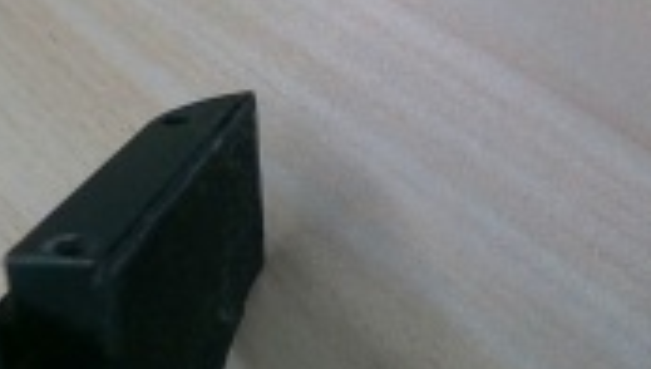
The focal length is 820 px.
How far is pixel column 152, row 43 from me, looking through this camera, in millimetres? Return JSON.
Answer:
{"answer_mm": 126}
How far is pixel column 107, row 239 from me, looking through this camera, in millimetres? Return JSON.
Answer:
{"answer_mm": 66}
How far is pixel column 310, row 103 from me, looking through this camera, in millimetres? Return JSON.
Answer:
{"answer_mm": 117}
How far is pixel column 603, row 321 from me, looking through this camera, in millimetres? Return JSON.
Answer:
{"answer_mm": 99}
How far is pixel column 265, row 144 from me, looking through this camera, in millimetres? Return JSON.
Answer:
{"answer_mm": 117}
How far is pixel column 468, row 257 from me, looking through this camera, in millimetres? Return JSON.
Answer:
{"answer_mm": 105}
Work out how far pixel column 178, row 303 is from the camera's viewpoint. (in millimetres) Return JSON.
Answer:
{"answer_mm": 74}
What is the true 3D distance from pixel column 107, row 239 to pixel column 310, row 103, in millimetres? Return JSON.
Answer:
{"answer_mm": 56}
